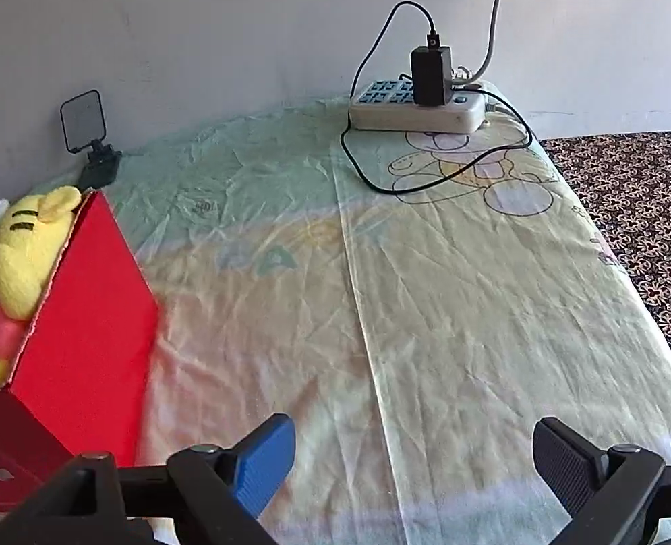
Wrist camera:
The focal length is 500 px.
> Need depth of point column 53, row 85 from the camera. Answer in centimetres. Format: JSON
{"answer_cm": 67.7}
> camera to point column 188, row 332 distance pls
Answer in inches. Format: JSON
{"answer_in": 16.2}
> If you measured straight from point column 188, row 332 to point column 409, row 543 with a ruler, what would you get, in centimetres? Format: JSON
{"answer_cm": 25.3}
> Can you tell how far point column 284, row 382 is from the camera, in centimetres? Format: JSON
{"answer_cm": 35.0}
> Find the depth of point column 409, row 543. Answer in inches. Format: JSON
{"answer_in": 9.6}
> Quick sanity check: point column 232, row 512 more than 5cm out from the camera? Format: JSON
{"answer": true}
